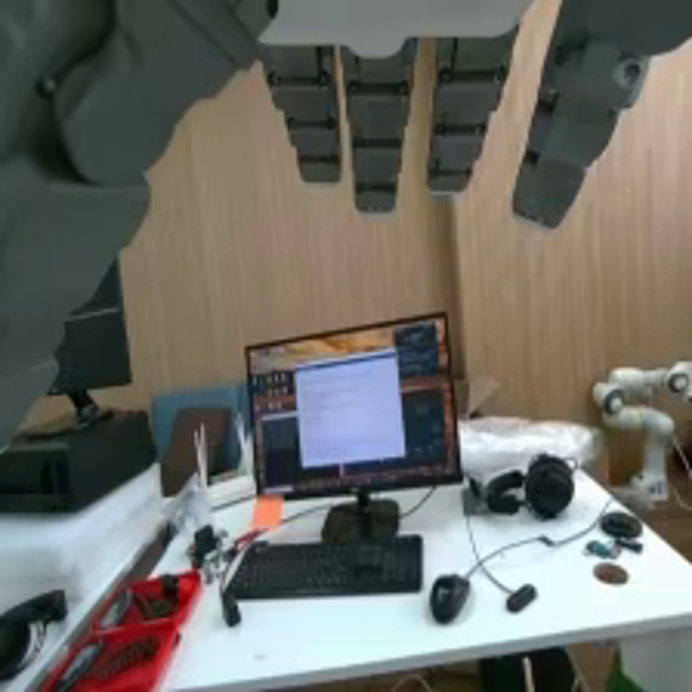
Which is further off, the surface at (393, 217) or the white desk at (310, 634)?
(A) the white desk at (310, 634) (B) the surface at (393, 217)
(B)
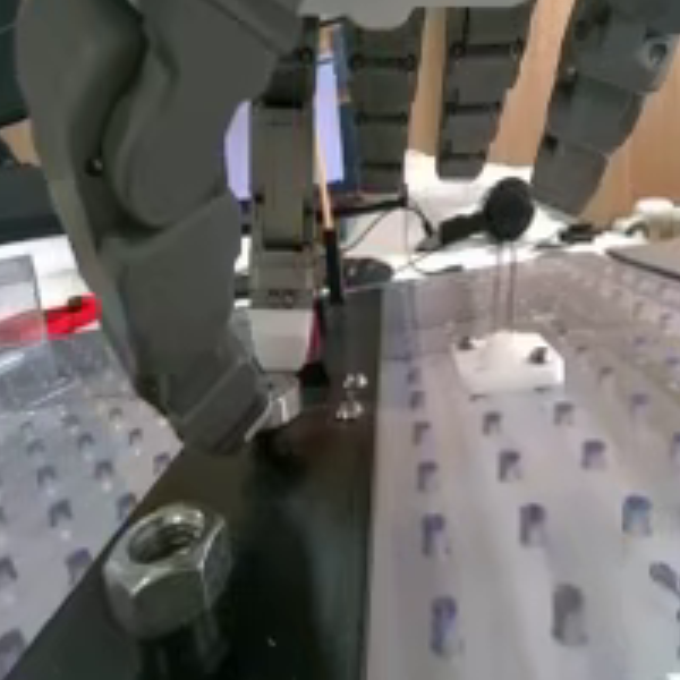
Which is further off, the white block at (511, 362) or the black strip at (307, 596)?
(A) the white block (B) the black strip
(A)
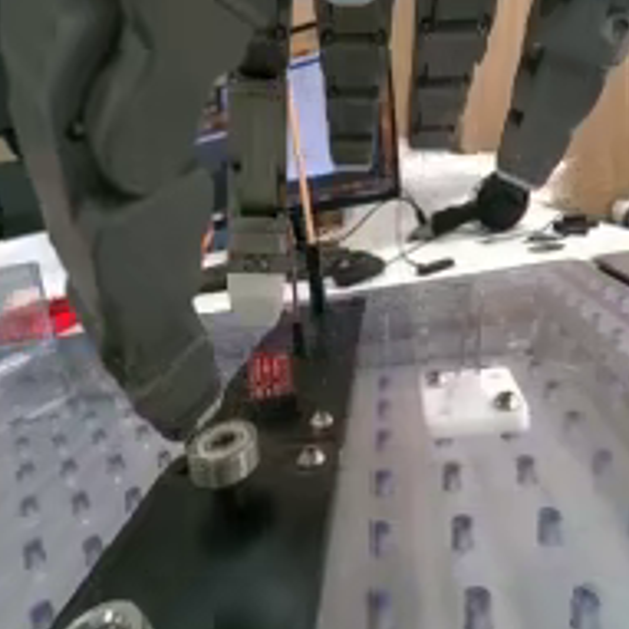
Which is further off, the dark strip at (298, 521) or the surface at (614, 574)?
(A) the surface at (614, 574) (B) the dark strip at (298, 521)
(B)
